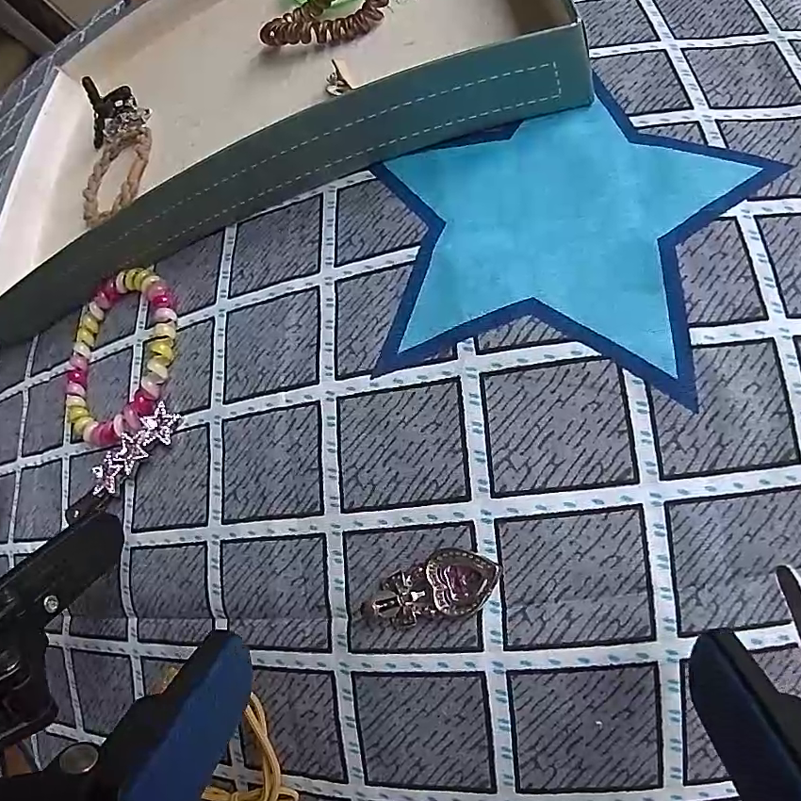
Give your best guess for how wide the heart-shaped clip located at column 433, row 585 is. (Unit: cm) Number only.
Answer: 1.6
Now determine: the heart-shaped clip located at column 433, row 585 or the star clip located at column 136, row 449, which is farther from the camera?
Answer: star clip
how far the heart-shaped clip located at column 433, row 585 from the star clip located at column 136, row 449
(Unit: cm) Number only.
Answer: 11.8
